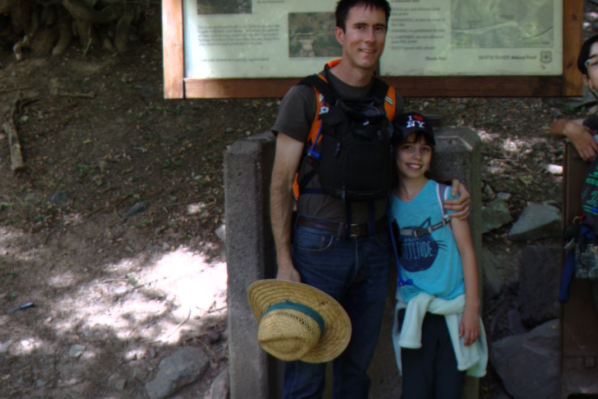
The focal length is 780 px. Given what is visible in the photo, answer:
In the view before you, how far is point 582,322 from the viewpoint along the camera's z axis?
386 cm

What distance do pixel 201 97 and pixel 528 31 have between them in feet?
5.90

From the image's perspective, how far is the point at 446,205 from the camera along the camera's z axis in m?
3.56

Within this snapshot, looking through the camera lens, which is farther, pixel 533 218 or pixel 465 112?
pixel 465 112

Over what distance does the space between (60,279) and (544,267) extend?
3497 mm

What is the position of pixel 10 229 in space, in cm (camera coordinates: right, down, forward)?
(-226, 22, 651)

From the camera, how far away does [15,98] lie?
7.75m

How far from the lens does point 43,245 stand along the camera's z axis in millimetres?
6326

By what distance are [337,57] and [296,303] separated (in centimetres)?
141

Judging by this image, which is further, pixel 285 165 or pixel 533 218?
pixel 533 218

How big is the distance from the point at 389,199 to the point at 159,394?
2105 mm

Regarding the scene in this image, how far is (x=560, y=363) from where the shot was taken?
3905 mm

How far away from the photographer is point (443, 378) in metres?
3.66

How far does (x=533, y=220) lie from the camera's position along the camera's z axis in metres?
5.65

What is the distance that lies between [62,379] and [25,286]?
107cm

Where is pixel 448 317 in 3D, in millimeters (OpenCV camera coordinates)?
(701, 552, 3610)

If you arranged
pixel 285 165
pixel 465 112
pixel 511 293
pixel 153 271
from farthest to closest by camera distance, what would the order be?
pixel 465 112 > pixel 153 271 > pixel 511 293 > pixel 285 165

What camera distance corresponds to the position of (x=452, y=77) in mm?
3990

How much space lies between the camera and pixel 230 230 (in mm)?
4032

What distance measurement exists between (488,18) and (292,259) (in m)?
1.62

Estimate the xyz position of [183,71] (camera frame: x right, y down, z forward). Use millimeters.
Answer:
(-622, -698, 4315)

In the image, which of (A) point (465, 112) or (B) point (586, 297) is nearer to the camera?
(B) point (586, 297)

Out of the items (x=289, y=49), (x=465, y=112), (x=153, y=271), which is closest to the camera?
(x=289, y=49)
